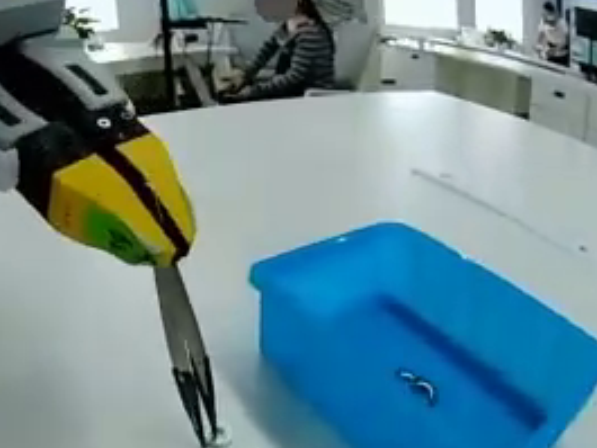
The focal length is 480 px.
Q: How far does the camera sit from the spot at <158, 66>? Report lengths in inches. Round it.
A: roughly 84 inches
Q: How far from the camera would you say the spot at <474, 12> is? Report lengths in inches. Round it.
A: roughly 230 inches
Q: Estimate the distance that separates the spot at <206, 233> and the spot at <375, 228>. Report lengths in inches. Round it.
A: roughly 6 inches
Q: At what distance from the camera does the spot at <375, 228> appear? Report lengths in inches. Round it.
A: roughly 12 inches
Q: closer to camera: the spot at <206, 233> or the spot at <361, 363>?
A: the spot at <361, 363>
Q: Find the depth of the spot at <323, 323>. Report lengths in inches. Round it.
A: roughly 8 inches
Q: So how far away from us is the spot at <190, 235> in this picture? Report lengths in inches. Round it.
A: roughly 7 inches
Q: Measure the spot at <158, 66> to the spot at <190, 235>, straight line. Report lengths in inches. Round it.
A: roughly 87 inches
